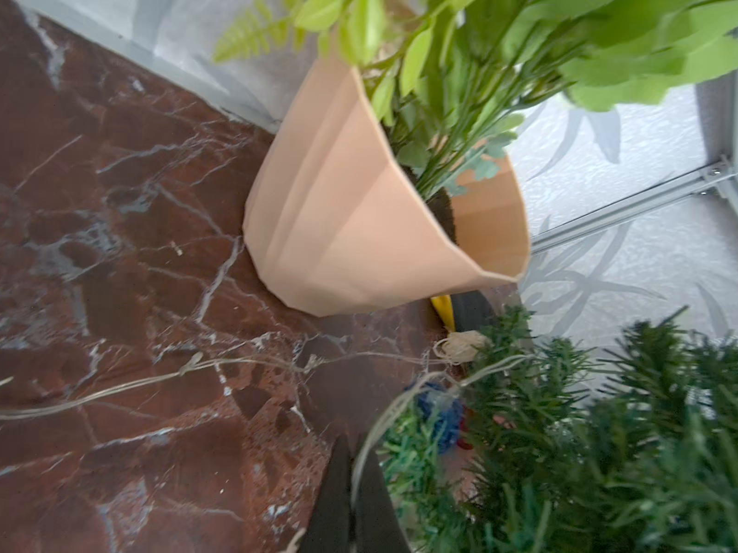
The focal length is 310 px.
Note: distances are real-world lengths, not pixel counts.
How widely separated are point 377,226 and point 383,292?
60 mm

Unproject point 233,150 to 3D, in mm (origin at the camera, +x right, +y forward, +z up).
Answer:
(-137, 302, 119)

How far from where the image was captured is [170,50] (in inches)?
11.46

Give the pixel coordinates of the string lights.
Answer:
[461,347]

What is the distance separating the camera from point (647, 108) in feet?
1.525

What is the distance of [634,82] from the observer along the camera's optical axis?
0.542ft

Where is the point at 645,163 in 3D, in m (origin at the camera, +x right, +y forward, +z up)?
(0.484, 0.583, 0.187)

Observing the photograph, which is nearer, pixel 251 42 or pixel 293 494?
pixel 251 42

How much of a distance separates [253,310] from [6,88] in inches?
8.52

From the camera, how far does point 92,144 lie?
0.214 meters

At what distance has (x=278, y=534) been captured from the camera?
22.9cm

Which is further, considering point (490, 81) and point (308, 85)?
point (308, 85)

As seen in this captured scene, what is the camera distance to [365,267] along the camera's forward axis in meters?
0.194

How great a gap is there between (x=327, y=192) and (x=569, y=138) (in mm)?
491

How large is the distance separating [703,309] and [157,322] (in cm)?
84.3

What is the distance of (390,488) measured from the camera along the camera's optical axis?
0.162m

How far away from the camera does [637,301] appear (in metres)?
0.664

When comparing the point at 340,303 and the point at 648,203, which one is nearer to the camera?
the point at 340,303
